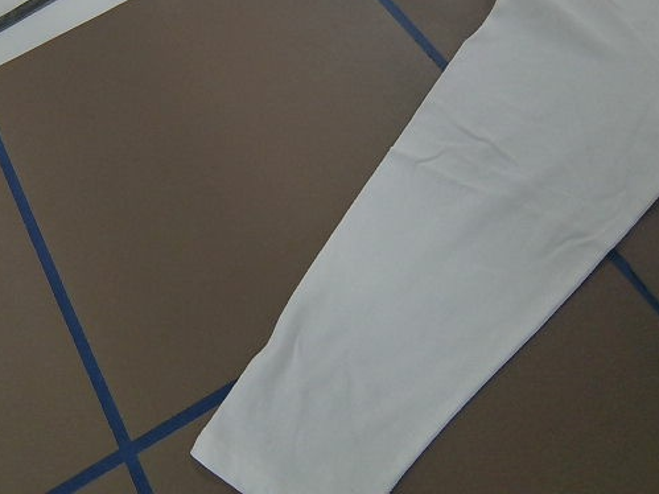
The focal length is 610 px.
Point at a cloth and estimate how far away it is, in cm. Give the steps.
Pixel: (531, 157)
Opposite edges: (398, 140), (594, 266)
Size in pixels = sqrt((594 - 398)^2 + (266 - 140)^2) = 233 px
Real size: about 18.4 cm
Depth = focal length * real size / size in pixels = 610 * 18.4 / 233 = 48.2 cm
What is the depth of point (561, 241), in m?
0.491
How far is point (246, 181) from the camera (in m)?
0.546
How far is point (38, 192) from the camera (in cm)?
56.5
